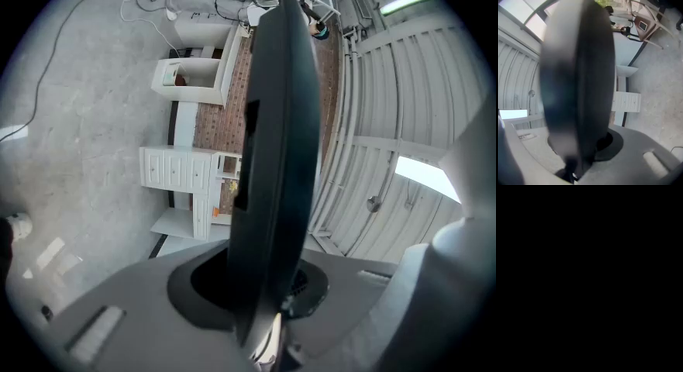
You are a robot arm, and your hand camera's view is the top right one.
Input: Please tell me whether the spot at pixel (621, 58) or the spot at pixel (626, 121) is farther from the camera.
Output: the spot at pixel (626, 121)
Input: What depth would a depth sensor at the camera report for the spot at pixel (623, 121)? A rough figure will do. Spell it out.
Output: five feet
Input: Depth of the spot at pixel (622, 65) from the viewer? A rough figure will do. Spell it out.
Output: four feet
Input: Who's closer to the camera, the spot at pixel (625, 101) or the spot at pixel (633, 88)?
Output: the spot at pixel (625, 101)
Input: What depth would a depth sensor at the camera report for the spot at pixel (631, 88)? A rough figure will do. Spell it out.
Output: five feet
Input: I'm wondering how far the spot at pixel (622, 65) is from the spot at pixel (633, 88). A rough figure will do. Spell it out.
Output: two feet
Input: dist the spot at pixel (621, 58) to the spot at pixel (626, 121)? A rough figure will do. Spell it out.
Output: six feet
